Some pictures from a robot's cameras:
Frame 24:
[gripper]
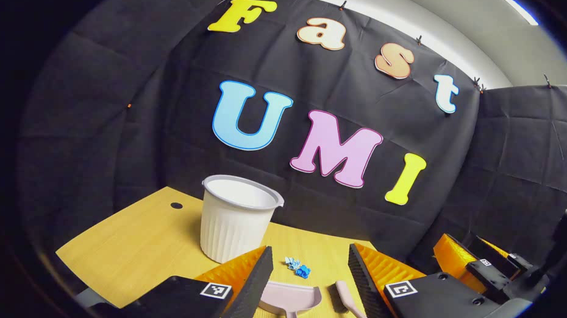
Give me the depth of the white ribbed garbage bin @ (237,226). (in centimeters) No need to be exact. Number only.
46

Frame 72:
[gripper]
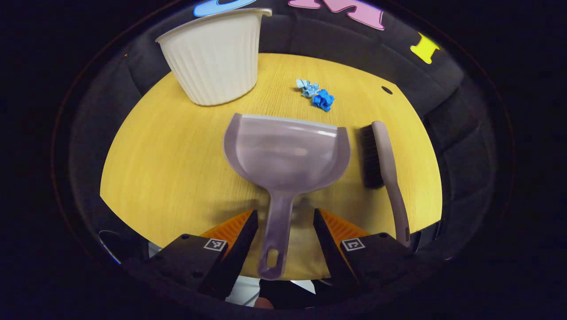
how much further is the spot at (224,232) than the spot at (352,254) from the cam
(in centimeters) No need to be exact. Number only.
3

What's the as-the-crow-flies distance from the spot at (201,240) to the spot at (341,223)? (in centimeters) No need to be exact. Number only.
11

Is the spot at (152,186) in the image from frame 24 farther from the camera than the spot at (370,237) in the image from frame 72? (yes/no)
Yes.

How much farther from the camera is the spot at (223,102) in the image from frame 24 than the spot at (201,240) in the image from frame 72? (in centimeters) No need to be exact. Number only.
75

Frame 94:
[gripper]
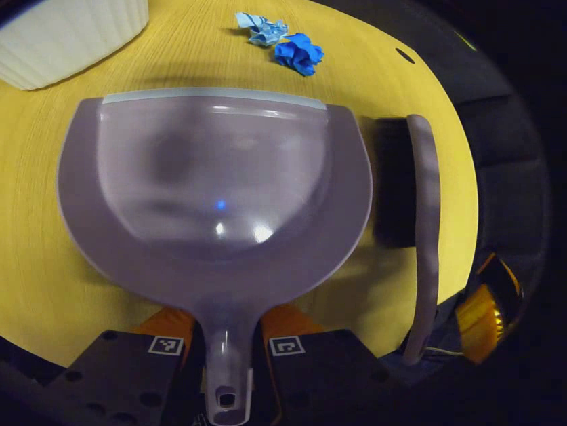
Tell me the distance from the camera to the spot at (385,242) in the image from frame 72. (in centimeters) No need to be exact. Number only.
6

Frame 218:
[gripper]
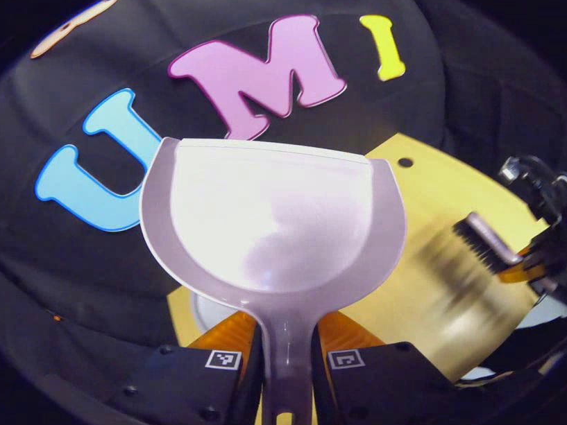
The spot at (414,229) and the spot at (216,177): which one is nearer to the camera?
spot at (216,177)

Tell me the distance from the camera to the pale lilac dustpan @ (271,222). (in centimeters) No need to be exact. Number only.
16

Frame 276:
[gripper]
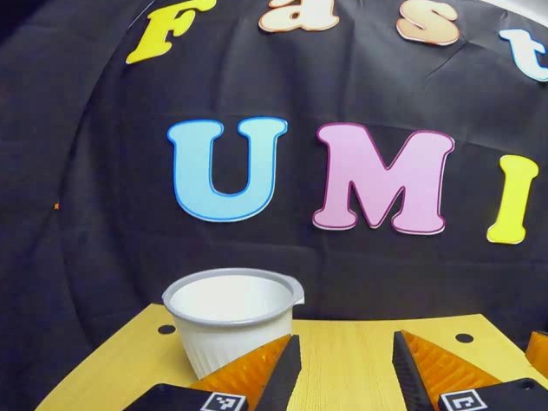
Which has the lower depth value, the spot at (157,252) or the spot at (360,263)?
spot at (360,263)

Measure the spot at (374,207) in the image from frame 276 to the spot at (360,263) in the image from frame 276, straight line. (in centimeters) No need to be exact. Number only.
12

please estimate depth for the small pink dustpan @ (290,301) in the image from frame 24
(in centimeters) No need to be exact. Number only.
38

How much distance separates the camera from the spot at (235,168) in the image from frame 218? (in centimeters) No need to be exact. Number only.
16

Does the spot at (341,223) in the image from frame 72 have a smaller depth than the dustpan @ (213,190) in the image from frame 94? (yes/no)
Yes.

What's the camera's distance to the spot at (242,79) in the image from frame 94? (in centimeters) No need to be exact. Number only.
17

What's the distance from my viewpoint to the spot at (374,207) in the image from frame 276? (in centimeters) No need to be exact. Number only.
48

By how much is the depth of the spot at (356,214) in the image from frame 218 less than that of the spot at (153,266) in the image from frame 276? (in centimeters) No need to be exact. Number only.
41

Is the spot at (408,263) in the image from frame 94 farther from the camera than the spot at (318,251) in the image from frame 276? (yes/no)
No.

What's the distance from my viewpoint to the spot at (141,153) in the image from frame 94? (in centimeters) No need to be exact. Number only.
13

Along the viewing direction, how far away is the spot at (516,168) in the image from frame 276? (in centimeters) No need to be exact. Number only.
40

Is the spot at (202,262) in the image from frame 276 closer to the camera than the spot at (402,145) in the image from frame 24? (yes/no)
Yes.

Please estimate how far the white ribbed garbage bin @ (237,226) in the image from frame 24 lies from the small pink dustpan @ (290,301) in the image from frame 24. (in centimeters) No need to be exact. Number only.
27

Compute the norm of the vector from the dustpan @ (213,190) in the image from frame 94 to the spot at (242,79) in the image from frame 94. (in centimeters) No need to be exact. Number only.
13

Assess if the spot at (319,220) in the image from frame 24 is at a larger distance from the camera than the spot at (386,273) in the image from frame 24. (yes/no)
Yes.

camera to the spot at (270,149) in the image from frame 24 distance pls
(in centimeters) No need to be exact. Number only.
84

